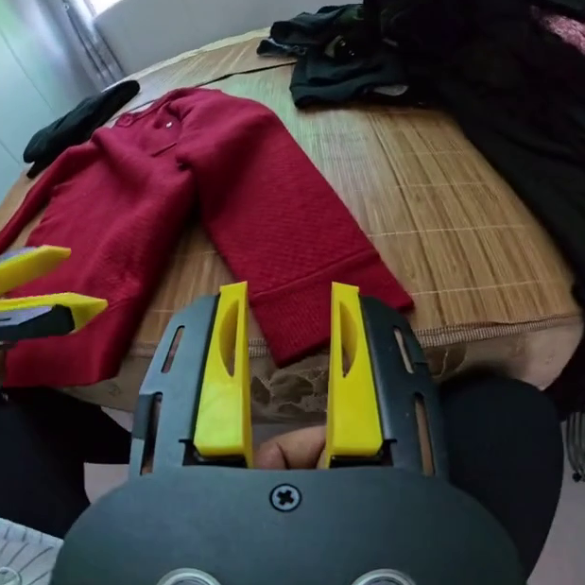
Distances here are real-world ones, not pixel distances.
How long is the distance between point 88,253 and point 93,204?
15.1 cm

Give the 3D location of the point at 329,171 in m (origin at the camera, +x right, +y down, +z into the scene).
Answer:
(0.052, -0.171, 0.352)

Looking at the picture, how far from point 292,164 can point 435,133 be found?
10.20 inches

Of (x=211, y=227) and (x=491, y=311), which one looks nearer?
(x=491, y=311)

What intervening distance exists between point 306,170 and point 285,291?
0.615 feet

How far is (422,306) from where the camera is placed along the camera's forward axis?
0.236 metres

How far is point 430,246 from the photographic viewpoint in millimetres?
265

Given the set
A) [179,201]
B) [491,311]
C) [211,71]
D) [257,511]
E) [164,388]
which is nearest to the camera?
[257,511]

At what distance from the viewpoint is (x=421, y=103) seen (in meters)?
0.413

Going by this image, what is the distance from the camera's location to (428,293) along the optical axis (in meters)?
0.241

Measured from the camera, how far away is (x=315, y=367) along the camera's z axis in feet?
0.805

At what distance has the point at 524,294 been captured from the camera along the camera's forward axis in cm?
21.5

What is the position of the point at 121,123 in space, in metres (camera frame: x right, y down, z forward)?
(-0.521, -0.519, 0.613)

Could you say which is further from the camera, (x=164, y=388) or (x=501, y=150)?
(x=501, y=150)

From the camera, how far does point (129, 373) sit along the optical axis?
284mm

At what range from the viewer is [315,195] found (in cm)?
31.2

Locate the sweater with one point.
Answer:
[147,206]

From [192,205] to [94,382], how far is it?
263mm
